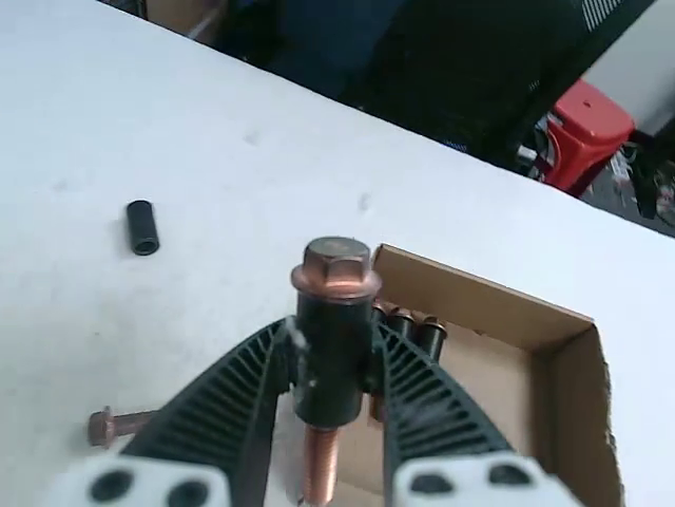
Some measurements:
Not the pixel distance, the real one: how far is pixel (x=600, y=127) from pixel (x=37, y=148)? Measure in centimetres. Answer: 114.7
Is pixel (x=37, y=148) farther from the camera than pixel (x=53, y=338), or is it the other way around? Answer: pixel (x=37, y=148)
How far does the camera sit from pixel (x=258, y=416)? Measure in centimetres. Answer: 9.7
How far are pixel (x=53, y=338) and pixel (x=258, y=416) from each other? Measure in centimetres. Answer: 22.0
Is the camera more than 60 centimeters away from pixel (x=657, y=261)? Write 1 for yes and 0 for no. Answer: 0
Please tell me the depth of pixel (x=600, y=127) as seen from the camera. Measure in centimetres. Answer: 111.5
What's the distance to pixel (x=345, y=320) from the camera position? Measure in centimetres. Answer: 11.8
how far apart pixel (x=416, y=471) and pixel (x=345, y=320)
Measure in centimetres. Answer: 4.7
